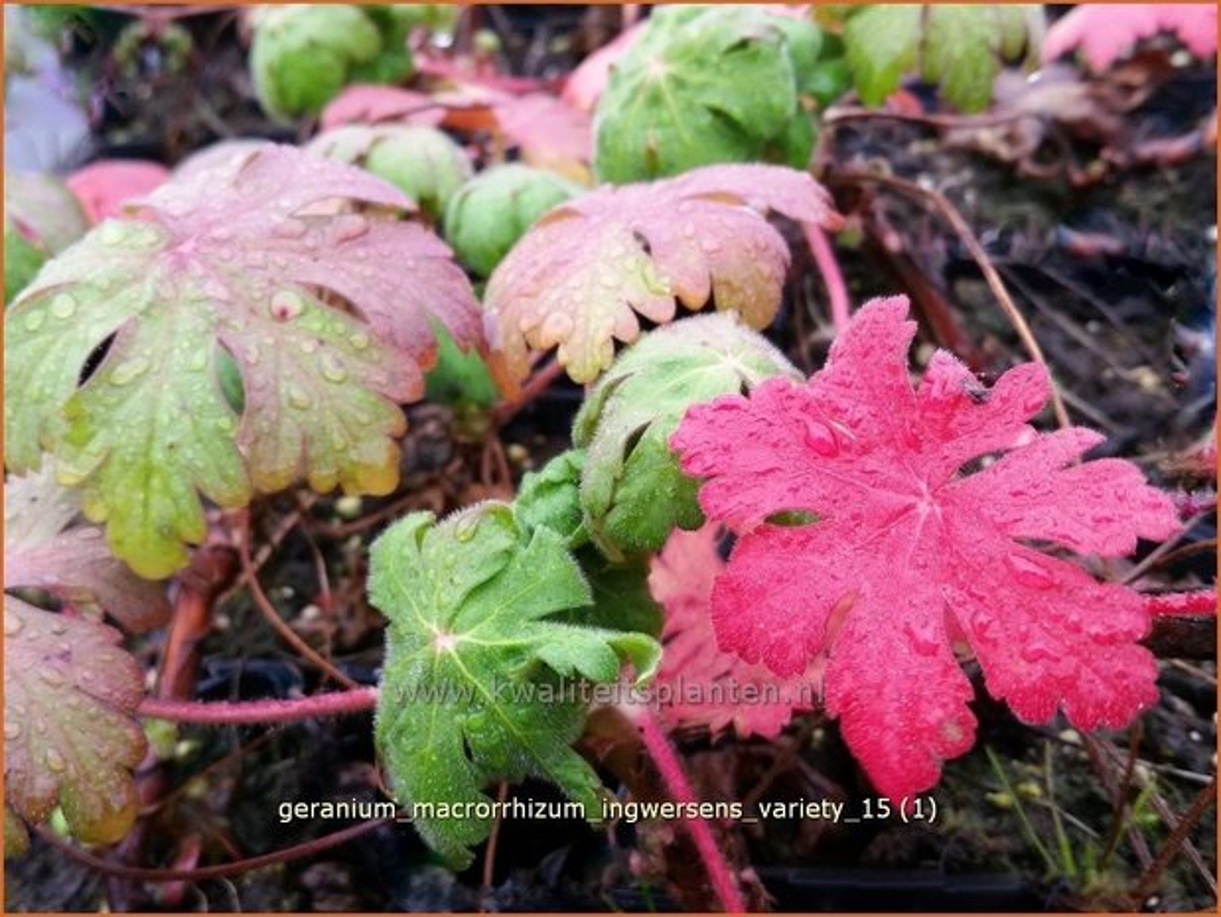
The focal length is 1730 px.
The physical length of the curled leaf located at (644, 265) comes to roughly 5.9 cm.
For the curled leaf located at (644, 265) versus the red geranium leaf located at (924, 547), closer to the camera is the red geranium leaf.
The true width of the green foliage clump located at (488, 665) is 5.1 cm.
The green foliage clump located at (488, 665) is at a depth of 24.2 cm.
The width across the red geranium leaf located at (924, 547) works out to 7.0 cm.
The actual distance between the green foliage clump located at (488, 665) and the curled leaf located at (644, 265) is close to 7.1 cm.
